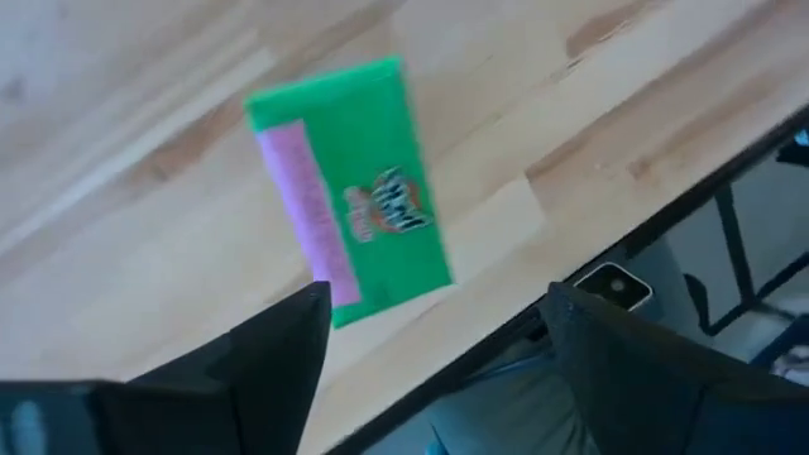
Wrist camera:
distance left right from fingers to the green cereal box at 348,190?
I'd say 1.0 in to the left.
How big a vertical shift, in the gripper frame, aims the gripper at the green cereal box at 348,190?
1.1 in up in the wrist view.
From the fingertips, how far forward (along the gripper axis) is the green cereal box at 348,190?
I'd say 0.4 in.
